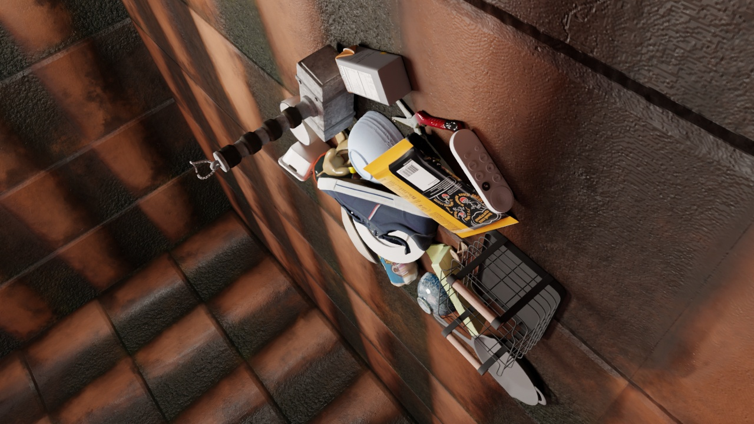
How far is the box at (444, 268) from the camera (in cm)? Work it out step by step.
Edges: (438, 243), (472, 336)
Physical size ≈ 20.5 cm
Apparent size = √((472 − 438)² + (336 − 243)²) = 99 px
Focal length ≈ 540 px
Depth = focal length × physical size ÷ apparent size = 540 × 20.5 ÷ 99 = 111.8 cm
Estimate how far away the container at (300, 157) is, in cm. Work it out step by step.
Edges: (319, 138), (292, 176)
Physical size ≈ 11.1 cm
Apparent size = √((319 − 292)² + (176 − 138)²) = 47 px
Depth = focal length × physical size ÷ apparent size = 540 × 11.1 ÷ 47 = 127.5 cm
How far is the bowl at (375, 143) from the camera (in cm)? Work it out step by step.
Edges: (387, 117), (356, 172)
Physical size ≈ 11.9 cm
Apparent size = √((387 − 356)² + (172 − 117)²) = 63 px
Depth = focal length × physical size ÷ apparent size = 540 × 11.9 ÷ 63 = 102.0 cm
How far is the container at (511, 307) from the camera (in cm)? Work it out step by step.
Edges: (533, 260), (457, 350)
Physical size ≈ 20.1 cm
Apparent size = √((533 − 457)² + (350 − 260)²) = 118 px
Depth = focal length × physical size ÷ apparent size = 540 × 20.1 ÷ 118 = 92.0 cm
